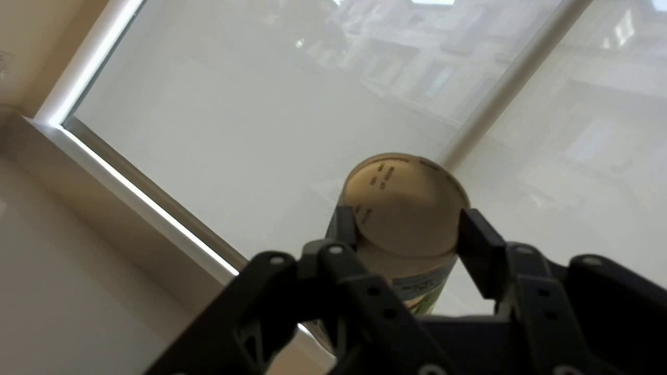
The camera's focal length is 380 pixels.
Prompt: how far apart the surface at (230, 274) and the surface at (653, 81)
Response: My estimate is 120.8cm.

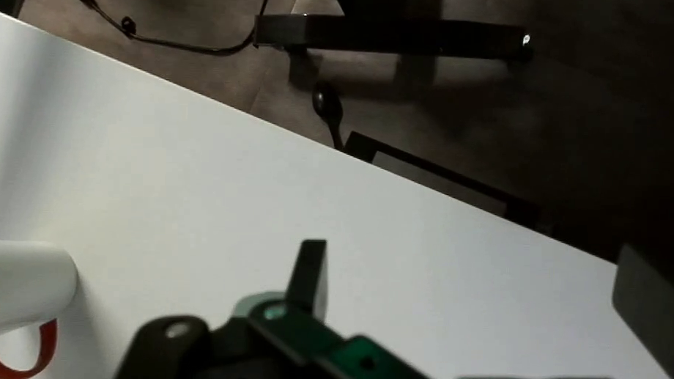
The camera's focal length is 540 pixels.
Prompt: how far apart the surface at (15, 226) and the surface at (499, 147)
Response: My estimate is 109.5cm.

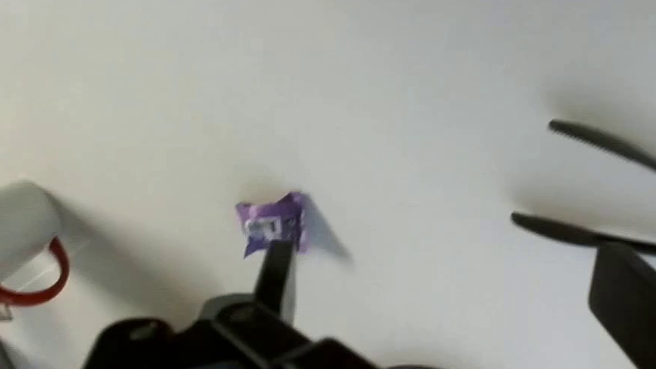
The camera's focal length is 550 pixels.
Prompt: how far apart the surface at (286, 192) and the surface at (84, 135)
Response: My estimate is 19.2cm.

